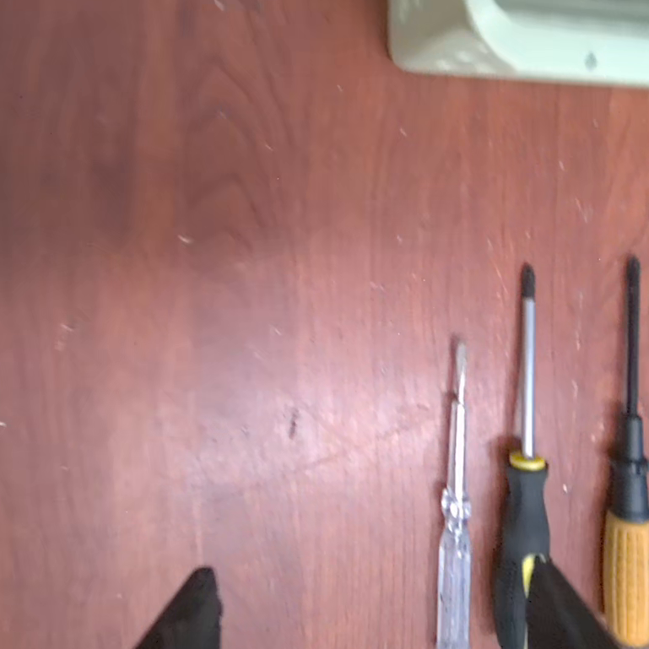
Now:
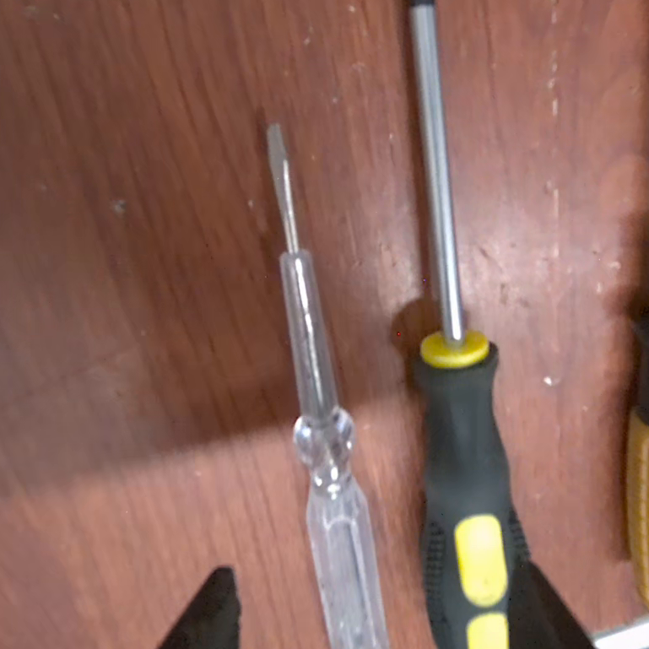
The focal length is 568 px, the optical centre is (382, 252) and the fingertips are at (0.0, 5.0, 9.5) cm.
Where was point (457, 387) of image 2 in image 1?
[528, 479]
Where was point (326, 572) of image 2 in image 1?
[444, 588]
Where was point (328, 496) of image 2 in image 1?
[454, 537]
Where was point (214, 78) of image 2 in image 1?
[437, 319]
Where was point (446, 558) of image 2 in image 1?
[516, 579]
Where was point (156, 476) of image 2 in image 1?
[364, 519]
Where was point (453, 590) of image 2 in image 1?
[518, 598]
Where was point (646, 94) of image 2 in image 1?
[619, 343]
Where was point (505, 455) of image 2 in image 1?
[547, 522]
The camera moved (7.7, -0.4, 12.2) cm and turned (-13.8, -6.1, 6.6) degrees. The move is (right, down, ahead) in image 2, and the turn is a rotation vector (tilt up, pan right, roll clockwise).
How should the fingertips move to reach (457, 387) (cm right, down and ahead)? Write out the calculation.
In image 1: (528, 479)
Lens distortion: small
With the camera's turn undone = (528, 479) rotated by (13.8, 6.1, -6.6) degrees = (601, 316)
Shift in x = 601 − 457 = 144 px
Pixels from centre = 601 − 382 = 219 px
Depth = (focal length × move right − pixels from centre × move ahead) ÷ shift = (568 × 7.7 − 219 × 12.2) ÷ 144 = (4373.6 − 2671.8) ÷ 144 = 1701.8 ÷ 144 = 11.8 cm
Right of the camera ≈ 1.6 cm
Down from the camera ≈ 2.6 cm
Offset = (right, down, depth) − fingertips = (1.6, 2.6, 11.8) − (0.0, 5.0, 9.5) = (1.6, -2.4, 2.3) cm
Would the fingertips close on that exact spot? no
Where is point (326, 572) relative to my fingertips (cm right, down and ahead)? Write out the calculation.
In image 1: (444, 588)
Lens distortion: small
With the camera's turn undone = (444, 588) rotated by (13.8, 6.1, -6.6) degrees = (525, 417)
Shift in x = 525 − 326 = 199 px
Pixels from centre = 525 − 382 = 143 px
Depth = (focal length × move right − pixels from centre × move ahead) ÷ shift = (568 × 7.7 − 143 × 12.2) ÷ 199 = (4373.6 − 1744.6) ÷ 199 = 2629 ÷ 199 = 13.2 cm
Right of the camera ≈ -1.3 cm
Down from the camera ≈ 7.0 cm
Offset = (right, down, depth) − fingertips = (-1.3, 7.0, 13.2) − (0.0, 5.0, 9.5) = (-1.3, 2.0, 3.7) cm
Would the fingertips close on that exact spot? no
